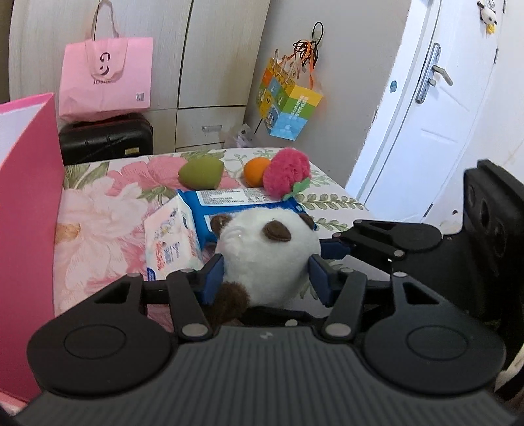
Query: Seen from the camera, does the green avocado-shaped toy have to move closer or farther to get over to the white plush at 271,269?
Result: closer
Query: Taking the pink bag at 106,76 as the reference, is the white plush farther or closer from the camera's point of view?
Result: closer
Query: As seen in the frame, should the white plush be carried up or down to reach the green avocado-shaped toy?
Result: up
